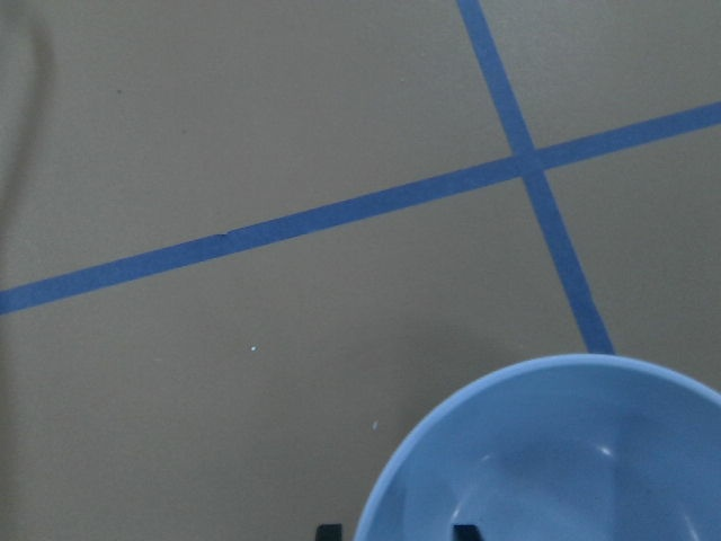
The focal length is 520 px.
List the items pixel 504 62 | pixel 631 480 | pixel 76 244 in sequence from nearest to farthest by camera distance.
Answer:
pixel 631 480
pixel 76 244
pixel 504 62

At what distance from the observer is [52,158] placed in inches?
9.07

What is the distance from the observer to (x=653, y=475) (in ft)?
0.620

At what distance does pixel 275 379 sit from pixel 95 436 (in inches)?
2.87

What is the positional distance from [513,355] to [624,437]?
0.049 m

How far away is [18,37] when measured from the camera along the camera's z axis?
245 millimetres

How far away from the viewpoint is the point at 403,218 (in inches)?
8.84

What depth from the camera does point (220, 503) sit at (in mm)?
198

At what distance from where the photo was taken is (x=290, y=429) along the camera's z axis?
0.671 feet

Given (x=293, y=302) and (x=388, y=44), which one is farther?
(x=388, y=44)

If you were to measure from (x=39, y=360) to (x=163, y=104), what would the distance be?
4.78 inches

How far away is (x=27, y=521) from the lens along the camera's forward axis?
196 mm

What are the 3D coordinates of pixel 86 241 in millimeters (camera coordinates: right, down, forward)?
(-116, -13, 221)

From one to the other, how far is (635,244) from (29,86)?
0.917 ft

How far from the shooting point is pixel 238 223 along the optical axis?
0.223m

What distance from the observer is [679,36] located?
247 millimetres

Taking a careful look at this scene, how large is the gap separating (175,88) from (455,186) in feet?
0.442

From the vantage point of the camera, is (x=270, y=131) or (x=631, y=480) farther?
(x=270, y=131)

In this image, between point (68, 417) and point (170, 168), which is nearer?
point (68, 417)

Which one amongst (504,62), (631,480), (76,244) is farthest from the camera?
(504,62)

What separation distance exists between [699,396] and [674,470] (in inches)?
1.24

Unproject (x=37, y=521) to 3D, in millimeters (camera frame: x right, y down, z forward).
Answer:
(-122, 94, 196)

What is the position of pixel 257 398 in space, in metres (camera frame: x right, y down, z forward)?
(-0.041, 0.050, 0.207)
